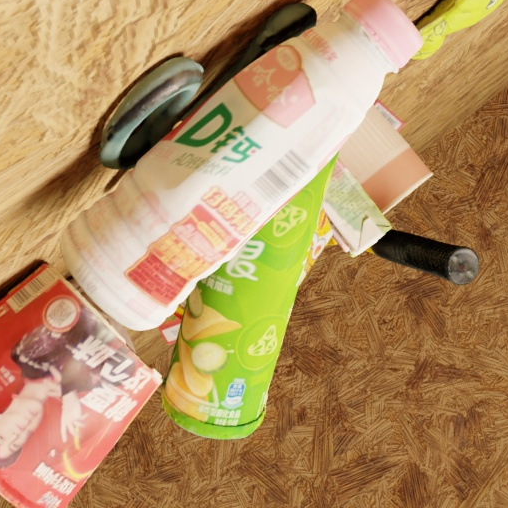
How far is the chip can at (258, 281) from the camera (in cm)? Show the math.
Opposite edges: (329, 162), (225, 440)
Physical size across the view ~ 18.9 cm
Apparent size = sqrt((329 - 225)**2 + (440 - 162)**2) = 297 px
Focal length ~ 920 px
Depth = focal length * physical size / apparent size = 920 * 18.9 / 297 = 58.5 cm
